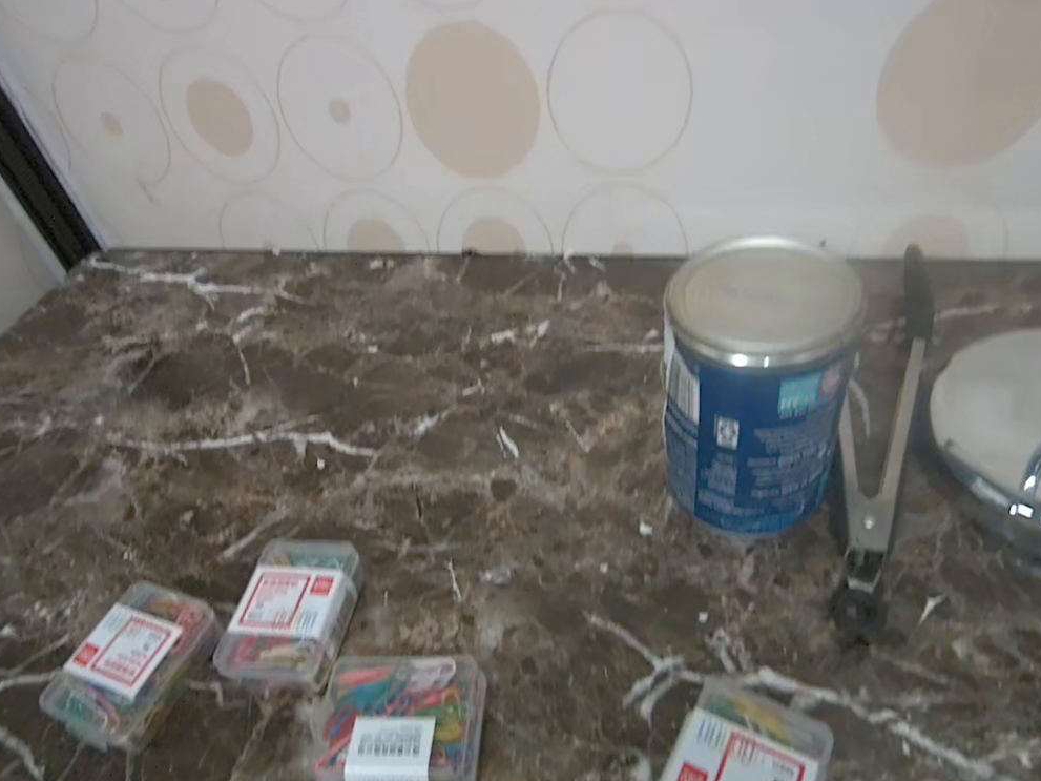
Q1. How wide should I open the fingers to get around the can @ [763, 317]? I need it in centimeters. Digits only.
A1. 7.8

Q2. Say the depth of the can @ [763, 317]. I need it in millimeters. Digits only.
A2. 298

